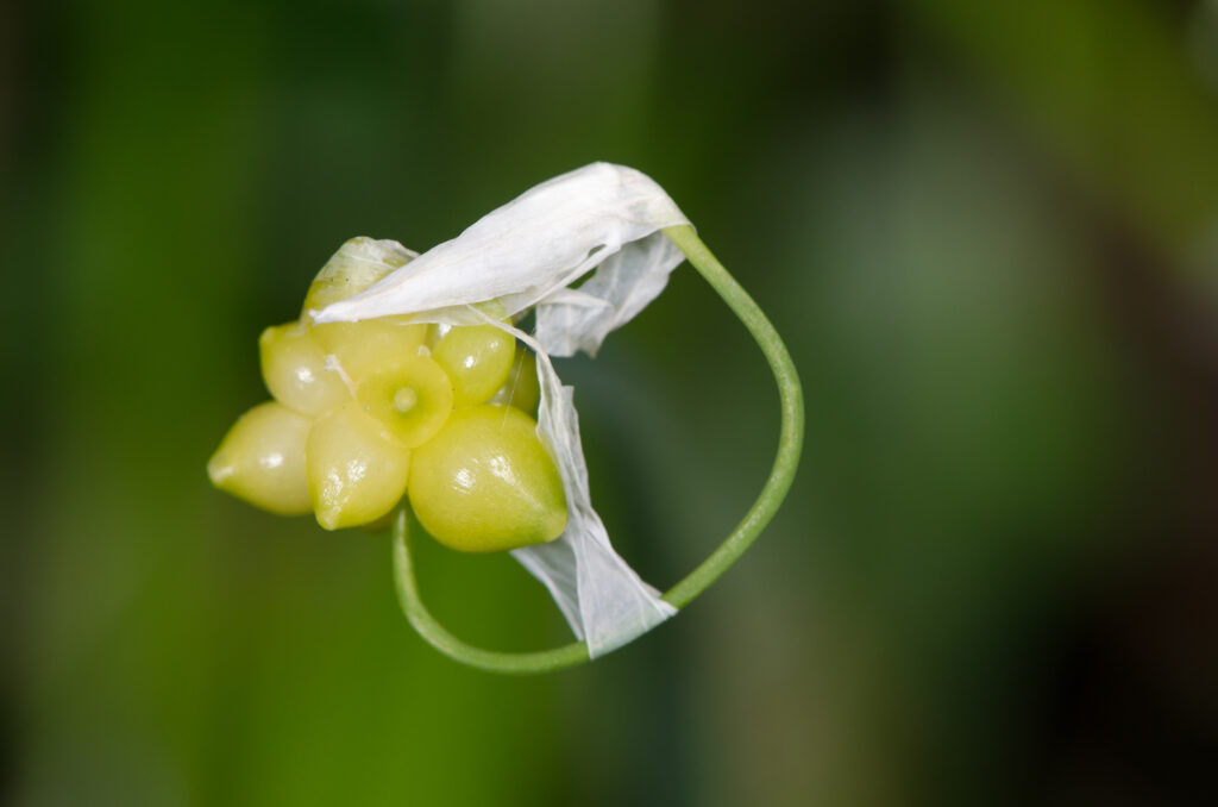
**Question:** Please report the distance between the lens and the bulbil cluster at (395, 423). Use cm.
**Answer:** 4.2

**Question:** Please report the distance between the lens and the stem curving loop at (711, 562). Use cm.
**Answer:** 4.1

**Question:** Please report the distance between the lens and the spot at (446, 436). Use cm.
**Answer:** 4.2

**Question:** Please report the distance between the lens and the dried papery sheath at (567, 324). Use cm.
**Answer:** 4.6

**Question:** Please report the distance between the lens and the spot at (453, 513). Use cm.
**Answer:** 4.2

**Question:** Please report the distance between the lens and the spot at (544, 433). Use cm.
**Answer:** 4.4

